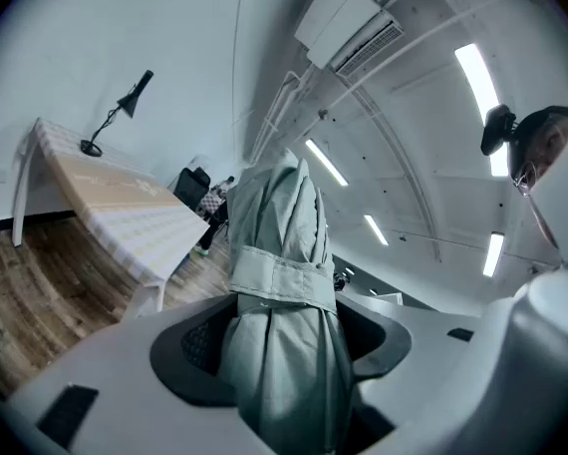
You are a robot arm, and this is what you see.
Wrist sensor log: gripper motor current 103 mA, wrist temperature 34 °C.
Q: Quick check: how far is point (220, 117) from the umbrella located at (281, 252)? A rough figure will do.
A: approx. 2.6 m
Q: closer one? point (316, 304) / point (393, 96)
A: point (316, 304)
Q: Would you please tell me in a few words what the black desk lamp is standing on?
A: The table on the left
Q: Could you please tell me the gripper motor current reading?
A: 103 mA
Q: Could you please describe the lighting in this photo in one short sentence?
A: The room is lit by bright, cool white ceiling lights.
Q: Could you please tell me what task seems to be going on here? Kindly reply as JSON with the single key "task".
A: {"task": "holding a folded umbrella in the gripper"}
